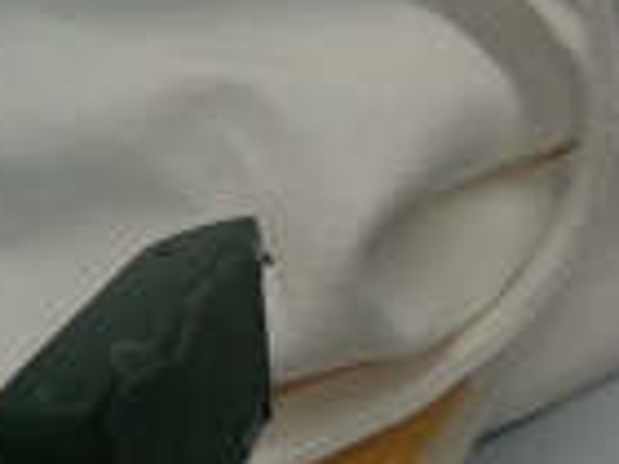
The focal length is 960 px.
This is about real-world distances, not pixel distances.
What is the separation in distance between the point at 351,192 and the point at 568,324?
6.7 cm

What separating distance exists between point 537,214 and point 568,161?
1.1cm

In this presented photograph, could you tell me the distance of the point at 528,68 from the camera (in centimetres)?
15.6

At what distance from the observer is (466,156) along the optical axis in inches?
6.04

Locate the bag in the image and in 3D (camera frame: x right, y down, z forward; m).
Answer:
(24, 28), at (-0.050, -0.037, 0.188)

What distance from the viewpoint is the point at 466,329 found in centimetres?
16.1

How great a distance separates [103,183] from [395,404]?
2.49 inches

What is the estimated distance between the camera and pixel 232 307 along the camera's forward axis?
3.53 inches

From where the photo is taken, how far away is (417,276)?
156mm

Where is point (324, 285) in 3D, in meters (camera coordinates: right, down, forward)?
(0.003, 0.008, 0.147)

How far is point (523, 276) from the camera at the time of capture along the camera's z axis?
16.3cm

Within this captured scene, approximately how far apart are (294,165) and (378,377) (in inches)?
1.48

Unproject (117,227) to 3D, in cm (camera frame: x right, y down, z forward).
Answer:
(-3.2, -0.1, 17.8)

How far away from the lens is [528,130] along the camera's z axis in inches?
6.25

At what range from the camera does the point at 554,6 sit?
0.496 ft
